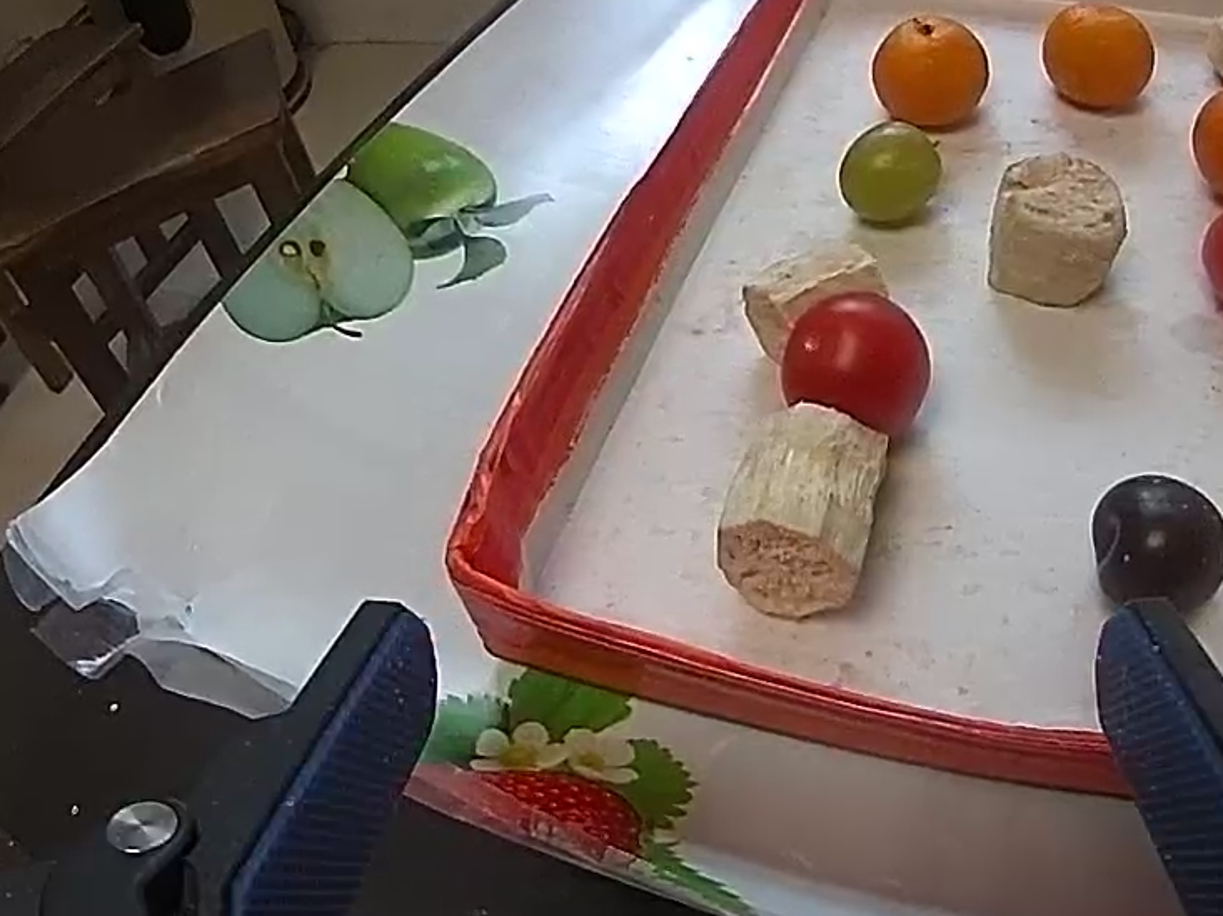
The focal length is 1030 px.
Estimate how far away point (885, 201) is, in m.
0.268
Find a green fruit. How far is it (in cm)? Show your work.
Location: (893, 166)
Edge pixels: (866, 220), (912, 128)
Size in the image = sqrt((912 - 866)^2 + (220 - 128)^2) = 103 px
True size: about 2.8 cm
Depth = focal length * true size / size in the image = 1030 * 2.8 / 103 = 28.0 cm
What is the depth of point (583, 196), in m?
0.304
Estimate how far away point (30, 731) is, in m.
0.182
